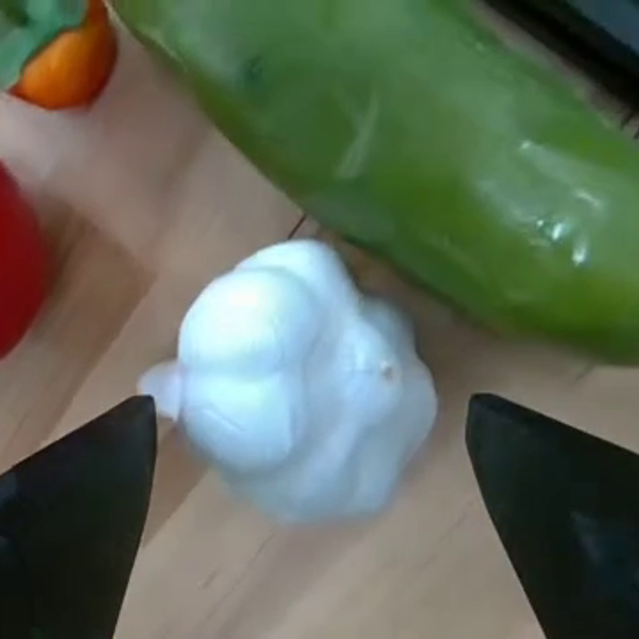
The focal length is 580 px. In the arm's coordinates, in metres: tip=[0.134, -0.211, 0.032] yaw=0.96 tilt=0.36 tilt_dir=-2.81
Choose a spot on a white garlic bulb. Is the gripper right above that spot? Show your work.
White garlic bulb: pixel (302, 386)
Spot straight below the gripper: (333, 403)
Gap right in the picture ≈ -0.006 m
Gap up in the picture ≈ 0.005 m
Picture right, in the arm's axes = (cos(yaw), sin(yaw)) = (cos(0.96), sin(0.96)) = (0.574, 0.819)
Picture up, in the arm's axes = (-sin(yaw), cos(yaw)) = (-0.819, 0.574)
Move = gap right × picture right + gap up × picture up = -0.006 × (0.574, 0.819) + 0.005 × (-0.819, 0.574) = (-0.008, -0.002) m
New position = tip + move = (0.134, -0.211) + (-0.008, -0.002) = (0.126, -0.213) m
Distance to move = √((-0.008)² + (-0.002)²) = 0.008 m
Lined up (within 0.02 m)? 0.008 < 0.02, so yes
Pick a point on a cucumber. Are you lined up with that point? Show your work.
Cucumber: pixel (471, 162)
Spot straight below the gripper: (333, 403)
Gap right in the picture ≈ 0.025 m
Gap up in the picture ≈ 0.048 m
Picture right, in the arm's axes = (cos(yaw), sin(yaw)) = (cos(0.96), sin(0.96)) = (0.574, 0.819)
Picture up, in the arm's axes = (-sin(yaw), cos(yaw)) = (-0.819, 0.574)
Move = gap right × picture right + gap up × picture up = 0.025 × (0.574, 0.819) + 0.048 × (-0.819, 0.574) = (-0.025, 0.048) m
New position = tip + move = (0.134, -0.211) + (-0.025, 0.048) = (0.109, -0.163) m
Distance to move = √((-0.025)² + 0.048²) = 0.054 m
Lined up (within 0.02 m)? 0.054 ≥ 0.02, so no
